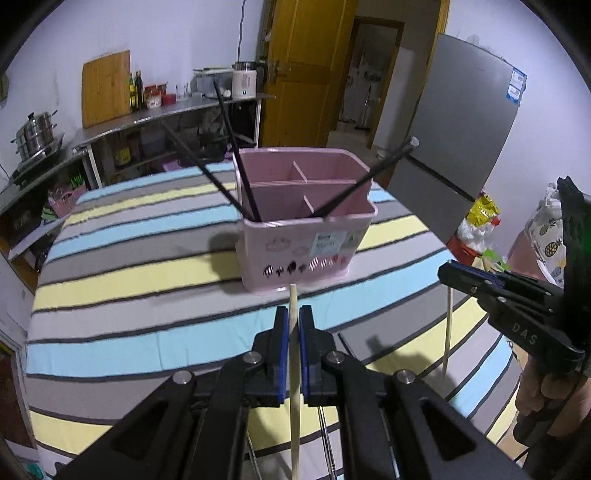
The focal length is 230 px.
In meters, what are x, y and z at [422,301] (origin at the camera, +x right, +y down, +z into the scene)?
(0.189, 0.069, 0.287)

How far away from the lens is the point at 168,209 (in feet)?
1.148

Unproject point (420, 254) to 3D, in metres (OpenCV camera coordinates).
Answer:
(0.220, 0.002, 0.347)

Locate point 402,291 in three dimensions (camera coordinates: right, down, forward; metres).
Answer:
(0.158, 0.054, 0.296)

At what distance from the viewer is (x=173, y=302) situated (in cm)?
24.0

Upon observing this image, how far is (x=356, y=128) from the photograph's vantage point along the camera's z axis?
11.123ft

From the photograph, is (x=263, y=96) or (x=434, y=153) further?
(x=263, y=96)

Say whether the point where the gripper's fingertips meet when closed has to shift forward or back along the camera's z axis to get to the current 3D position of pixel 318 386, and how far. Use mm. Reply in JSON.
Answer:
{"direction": "back", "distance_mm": 63}

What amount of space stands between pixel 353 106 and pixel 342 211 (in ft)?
12.707

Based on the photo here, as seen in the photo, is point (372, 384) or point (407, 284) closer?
point (372, 384)

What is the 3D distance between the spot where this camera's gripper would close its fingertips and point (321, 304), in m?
0.146

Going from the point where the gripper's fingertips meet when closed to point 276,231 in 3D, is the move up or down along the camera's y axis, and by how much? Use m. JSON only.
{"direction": "up", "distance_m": 0.055}

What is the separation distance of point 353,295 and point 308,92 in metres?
1.755

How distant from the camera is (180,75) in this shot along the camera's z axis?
0.992 metres

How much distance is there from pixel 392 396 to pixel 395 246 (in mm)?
333

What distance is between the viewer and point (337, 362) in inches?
2.96

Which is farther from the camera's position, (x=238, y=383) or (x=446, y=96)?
(x=446, y=96)

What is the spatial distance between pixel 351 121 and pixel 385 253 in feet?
12.217

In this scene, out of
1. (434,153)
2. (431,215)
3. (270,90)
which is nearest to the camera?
(434,153)

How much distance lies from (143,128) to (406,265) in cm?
149.9

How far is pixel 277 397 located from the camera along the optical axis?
6.4 centimetres

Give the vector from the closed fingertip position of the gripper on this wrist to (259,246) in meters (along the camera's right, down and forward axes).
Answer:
(-0.032, -0.041, 0.087)

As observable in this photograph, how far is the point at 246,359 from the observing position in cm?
7.8

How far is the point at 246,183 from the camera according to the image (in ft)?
0.676

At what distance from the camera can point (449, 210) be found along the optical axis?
38.63 inches

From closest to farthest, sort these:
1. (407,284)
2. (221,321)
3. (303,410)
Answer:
1. (303,410)
2. (221,321)
3. (407,284)

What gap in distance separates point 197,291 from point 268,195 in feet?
0.467
